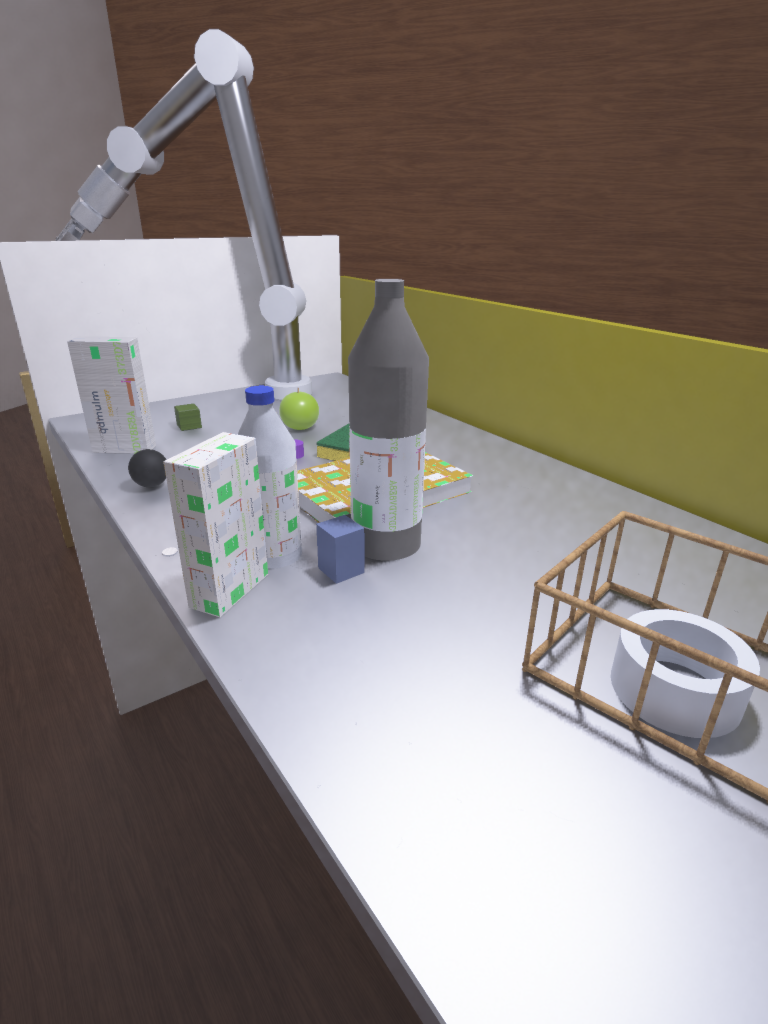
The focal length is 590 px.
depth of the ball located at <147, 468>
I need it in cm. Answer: ~85.7 centimeters
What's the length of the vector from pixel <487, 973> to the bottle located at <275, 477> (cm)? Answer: ~46.6 centimeters
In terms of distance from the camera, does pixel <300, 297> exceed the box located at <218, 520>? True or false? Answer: true
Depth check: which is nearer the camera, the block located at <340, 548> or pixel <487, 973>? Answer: pixel <487, 973>
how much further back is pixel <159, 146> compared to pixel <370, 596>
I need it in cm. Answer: ~51.6 centimeters
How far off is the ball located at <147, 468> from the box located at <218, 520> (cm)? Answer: ~33.9 centimeters
